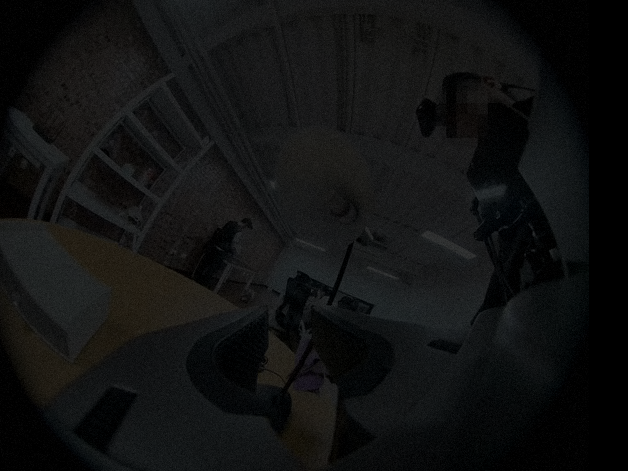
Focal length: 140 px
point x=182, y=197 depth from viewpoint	1.84 m
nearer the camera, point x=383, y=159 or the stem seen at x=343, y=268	the stem seen at x=343, y=268
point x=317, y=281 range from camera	4.39 m
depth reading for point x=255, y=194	3.33 m
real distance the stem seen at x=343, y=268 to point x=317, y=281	4.46 m
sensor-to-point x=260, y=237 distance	4.34 m
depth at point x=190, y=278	2.17 m
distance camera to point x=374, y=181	2.09 m
